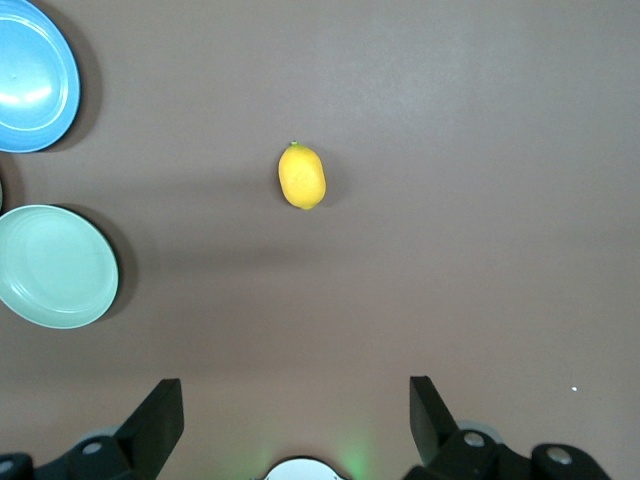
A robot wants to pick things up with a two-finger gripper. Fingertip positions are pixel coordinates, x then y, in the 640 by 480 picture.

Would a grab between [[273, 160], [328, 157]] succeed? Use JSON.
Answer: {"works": true}

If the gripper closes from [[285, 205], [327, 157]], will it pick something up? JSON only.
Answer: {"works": true}

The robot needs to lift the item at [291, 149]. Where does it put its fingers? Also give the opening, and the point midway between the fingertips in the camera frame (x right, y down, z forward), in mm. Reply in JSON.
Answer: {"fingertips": [[273, 175], [332, 175]], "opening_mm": 81, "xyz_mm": [-27, -90, 527]}

